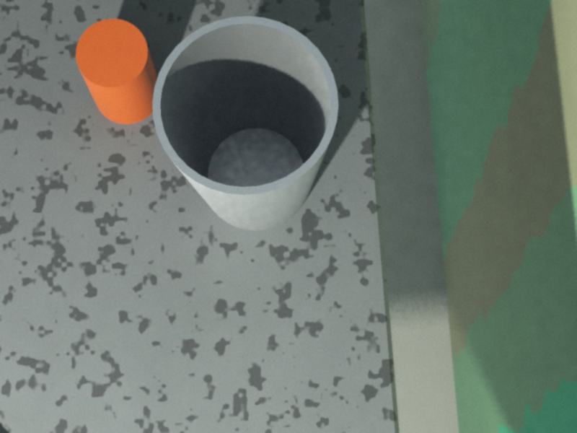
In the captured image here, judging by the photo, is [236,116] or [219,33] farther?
[236,116]

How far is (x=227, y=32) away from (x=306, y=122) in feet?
0.227

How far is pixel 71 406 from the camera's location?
66.0 centimetres

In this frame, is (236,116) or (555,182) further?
(555,182)

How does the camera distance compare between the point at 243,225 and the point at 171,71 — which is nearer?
the point at 171,71

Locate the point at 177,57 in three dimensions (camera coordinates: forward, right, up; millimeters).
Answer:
(577, -42, 60)

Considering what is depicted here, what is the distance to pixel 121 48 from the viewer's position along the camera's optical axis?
2.093 feet

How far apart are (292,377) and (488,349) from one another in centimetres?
62.4

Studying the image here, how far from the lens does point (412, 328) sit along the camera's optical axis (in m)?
1.580

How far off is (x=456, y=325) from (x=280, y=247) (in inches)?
33.78

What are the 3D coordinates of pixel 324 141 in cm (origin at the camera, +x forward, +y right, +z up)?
(56.9, 1.3, 2.8)

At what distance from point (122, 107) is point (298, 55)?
0.106 meters

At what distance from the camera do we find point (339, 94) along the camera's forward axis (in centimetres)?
68.9

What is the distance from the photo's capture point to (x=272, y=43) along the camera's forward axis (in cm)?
59.3

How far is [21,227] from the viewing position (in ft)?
2.223

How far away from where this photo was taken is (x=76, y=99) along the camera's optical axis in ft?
2.265

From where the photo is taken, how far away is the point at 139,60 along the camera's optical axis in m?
0.637
